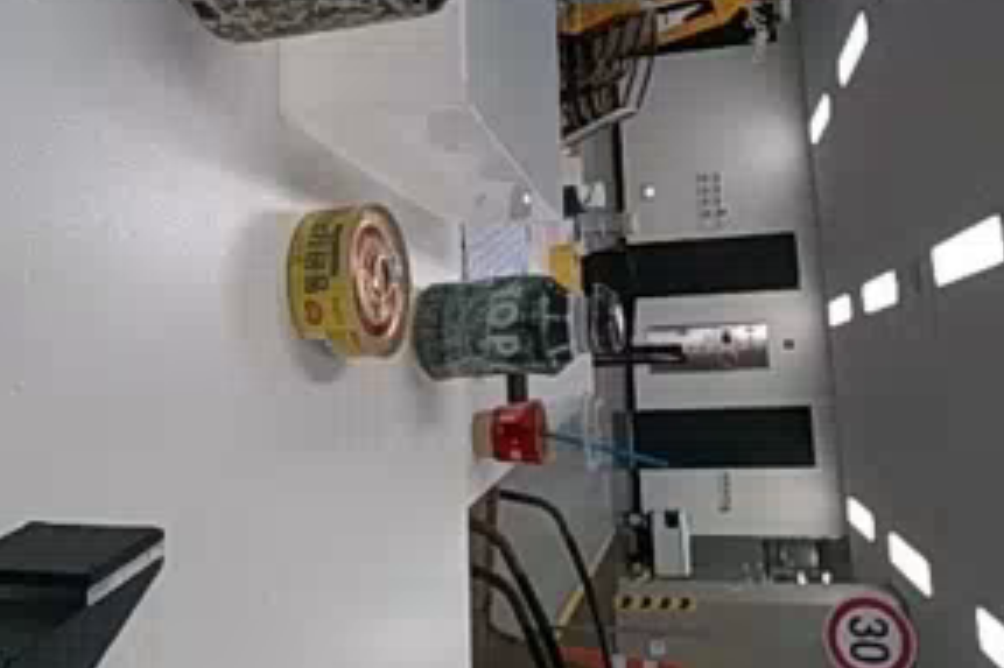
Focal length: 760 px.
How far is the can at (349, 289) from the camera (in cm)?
49.5
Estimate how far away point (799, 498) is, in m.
10.42
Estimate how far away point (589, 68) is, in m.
4.22
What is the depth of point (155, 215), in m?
0.36
